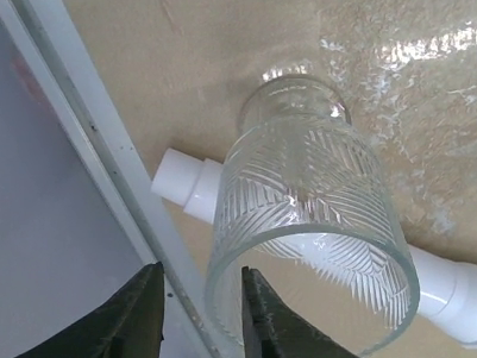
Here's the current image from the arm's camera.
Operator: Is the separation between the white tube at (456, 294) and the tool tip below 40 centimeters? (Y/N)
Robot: Y
